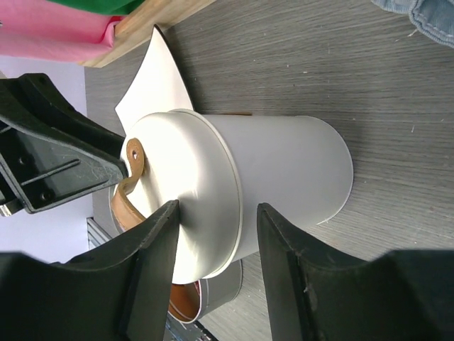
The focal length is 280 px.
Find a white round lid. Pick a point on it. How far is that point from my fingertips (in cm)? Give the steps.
Where the fingertips would meet: pixel (219, 207), depth ≈ 14.9 cm
White round lid: pixel (189, 165), depth ≈ 14.3 cm
Forward = object depth - fingertip depth = 14.3 - 14.9 = -0.6 cm
Right of the fingertips ≈ -1.5 cm
Down from the fingertips ≈ -2.2 cm
Distance = √(forward² + right² + down²) = √((-0.6)² + (-1.5)² + (-2.2)²) = 2.7 cm
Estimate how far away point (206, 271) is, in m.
0.154
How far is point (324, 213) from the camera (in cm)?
21.8
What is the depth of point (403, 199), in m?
0.205
